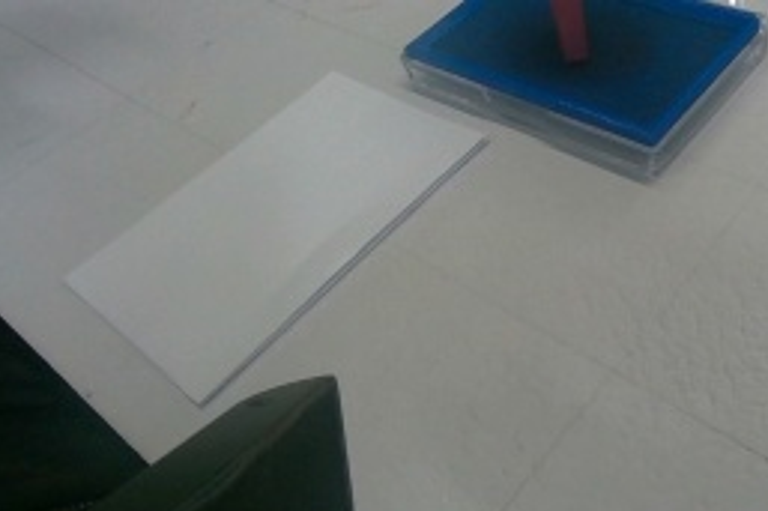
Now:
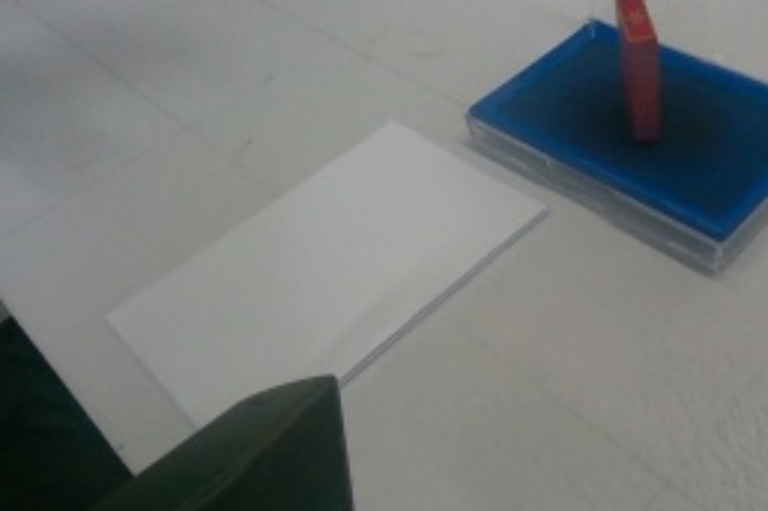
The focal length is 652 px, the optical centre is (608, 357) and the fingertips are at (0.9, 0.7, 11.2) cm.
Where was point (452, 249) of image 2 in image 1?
[397, 183]
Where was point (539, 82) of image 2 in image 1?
[469, 17]
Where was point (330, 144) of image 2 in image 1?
[272, 100]
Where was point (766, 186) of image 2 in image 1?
[693, 92]
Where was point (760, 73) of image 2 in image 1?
out of view
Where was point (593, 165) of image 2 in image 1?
[528, 91]
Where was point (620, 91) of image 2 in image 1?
[547, 17]
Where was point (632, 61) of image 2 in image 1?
out of view
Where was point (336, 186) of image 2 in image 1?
[280, 138]
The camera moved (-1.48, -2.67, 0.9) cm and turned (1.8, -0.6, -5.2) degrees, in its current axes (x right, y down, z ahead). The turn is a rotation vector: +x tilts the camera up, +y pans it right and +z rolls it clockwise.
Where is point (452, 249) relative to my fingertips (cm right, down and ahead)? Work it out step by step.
Match in image 1: (397, 183)
Lens distortion: small
Corrected for the turn = (397, 183) rotated by (-1.8, 0.6, 5.2) degrees = (422, 187)
Shift in y = 187 − 249 = -62 px
Pixels from centre = 187 − 357 = -170 px
Depth = (focal length × move down − pixels from centre × move ahead) / shift = (652 × (-2.67) − (-170) × 0.9) / (-62) = (-1740.84 − (-153)) / (-62) = -1587.84 / (-62) = 25.6 cm
Right of the camera = (x − centre x) × depth / focal length = (452 − 608) × 25.6 / 652 = -6.1 cm
Down from the camera = (y − centre y) × depth / focal length = (249 − 357) × 25.6 / 652 = -4.2 cm
Offset = (right, down, depth) − fingertips = (-6.1, -4.2, 25.6) − (0.9, 0.7, 11.2) = (-7.0, -4.9, 14.4) cm
Between the fingers? no
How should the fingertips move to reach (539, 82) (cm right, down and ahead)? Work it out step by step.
Match in image 1: (469, 17)
Lens distortion: small
Corrected for the turn = (469, 17) rotated by (-1.8, 0.6, 5.2) degrees = (508, 33)
Shift in y = 33 − 82 = -49 px
Pixels from centre = 33 − 357 = -324 px
Depth = (focal length × move down − pixels from centre × move ahead) / shift = (652 × (-2.67) − (-324) × 0.9) / (-49) = (-1740.84 − (-291.6)) / (-49) = -1449.24 / (-49) = 29.6 cm
Right of the camera = (x − centre x) × depth / focal length = (539 − 608) × 29.6 / 652 = -3.1 cm
Down from the camera = (y − centre y) × depth / focal length = (82 − 357) × 29.6 / 652 = -12.5 cm
Offset = (right, down, depth) − fingertips = (-3.1, -12.5, 29.6) − (0.9, 0.7, 11.2) = (-4.0, -13.2, 18.4) cm
Between the fingers? no
